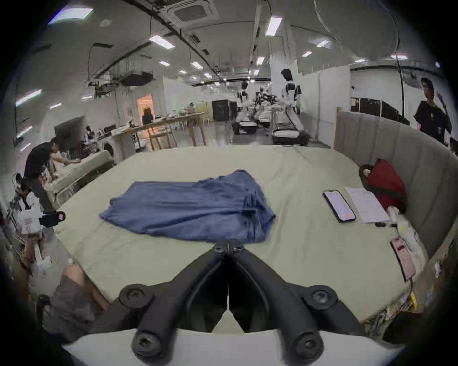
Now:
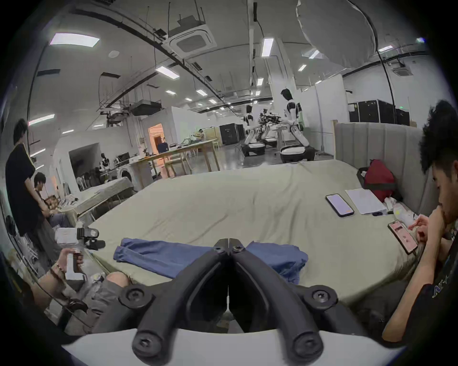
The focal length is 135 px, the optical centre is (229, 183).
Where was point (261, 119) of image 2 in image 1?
[256, 98]
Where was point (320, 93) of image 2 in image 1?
[323, 80]
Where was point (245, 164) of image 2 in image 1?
[234, 142]
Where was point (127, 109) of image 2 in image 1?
[117, 79]
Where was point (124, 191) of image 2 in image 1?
[103, 165]
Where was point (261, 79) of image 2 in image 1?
[262, 58]
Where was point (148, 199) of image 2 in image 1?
[121, 176]
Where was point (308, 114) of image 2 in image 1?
[306, 99]
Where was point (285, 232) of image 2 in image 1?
[272, 237]
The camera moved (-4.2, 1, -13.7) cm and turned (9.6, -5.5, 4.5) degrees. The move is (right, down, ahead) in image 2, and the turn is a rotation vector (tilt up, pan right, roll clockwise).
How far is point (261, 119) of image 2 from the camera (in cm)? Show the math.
In image 1: (256, 98)
Lens distortion: too large to triangulate
Estimated depth ≈ 396.4 cm
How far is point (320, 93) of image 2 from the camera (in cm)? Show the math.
In image 1: (323, 80)
Lens distortion: too large to triangulate
Estimated depth ≈ 221.2 cm
